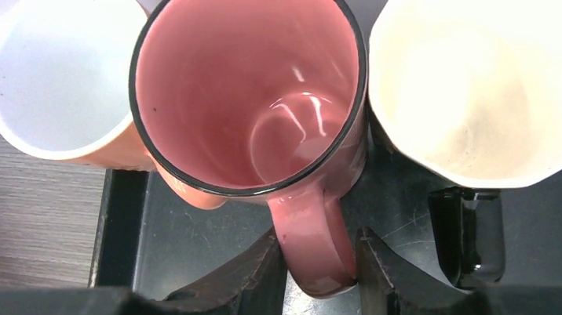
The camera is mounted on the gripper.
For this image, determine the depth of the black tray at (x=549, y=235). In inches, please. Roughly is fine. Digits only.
8
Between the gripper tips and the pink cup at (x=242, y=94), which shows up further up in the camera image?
The pink cup at (x=242, y=94).
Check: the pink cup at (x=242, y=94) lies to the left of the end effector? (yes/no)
Yes.
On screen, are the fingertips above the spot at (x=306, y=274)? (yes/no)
Yes.
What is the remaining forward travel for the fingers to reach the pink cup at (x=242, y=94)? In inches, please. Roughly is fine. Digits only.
2
